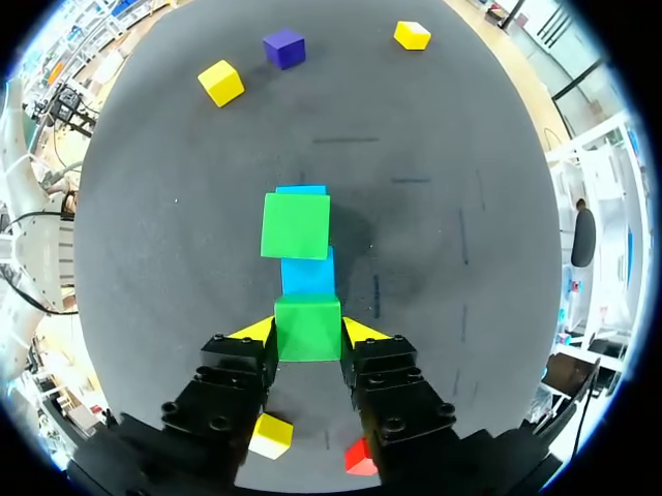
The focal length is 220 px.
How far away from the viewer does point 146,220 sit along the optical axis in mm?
158

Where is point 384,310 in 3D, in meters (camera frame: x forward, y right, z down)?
(0.151, 0.050, 0.052)

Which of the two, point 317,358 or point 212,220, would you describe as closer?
point 317,358

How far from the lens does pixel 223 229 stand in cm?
15.6

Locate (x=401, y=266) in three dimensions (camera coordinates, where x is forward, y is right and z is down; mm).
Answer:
(153, 63, 19)

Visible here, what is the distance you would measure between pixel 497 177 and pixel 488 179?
0.050 feet

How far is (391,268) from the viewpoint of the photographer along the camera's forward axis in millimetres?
153

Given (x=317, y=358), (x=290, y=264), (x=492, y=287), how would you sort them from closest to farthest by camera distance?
(x=317, y=358), (x=290, y=264), (x=492, y=287)

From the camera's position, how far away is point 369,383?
0.062m

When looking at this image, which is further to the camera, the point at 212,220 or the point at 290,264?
the point at 212,220

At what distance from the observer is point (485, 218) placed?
0.507 ft

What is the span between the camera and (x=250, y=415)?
0.051m

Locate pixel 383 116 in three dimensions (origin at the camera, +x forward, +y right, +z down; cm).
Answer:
(16.1, 5.8, -10.8)

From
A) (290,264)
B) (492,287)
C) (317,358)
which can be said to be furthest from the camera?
(492,287)

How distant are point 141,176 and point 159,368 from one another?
0.195 metres

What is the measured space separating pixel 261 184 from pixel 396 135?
0.118 meters

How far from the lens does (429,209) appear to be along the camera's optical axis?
0.511 ft

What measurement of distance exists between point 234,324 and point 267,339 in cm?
8.7

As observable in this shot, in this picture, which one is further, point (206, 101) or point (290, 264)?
point (206, 101)

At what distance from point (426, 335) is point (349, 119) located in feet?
0.620

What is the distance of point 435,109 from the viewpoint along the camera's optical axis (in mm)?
162

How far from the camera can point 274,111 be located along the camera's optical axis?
0.532 feet

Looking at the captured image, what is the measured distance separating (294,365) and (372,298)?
8.0 cm
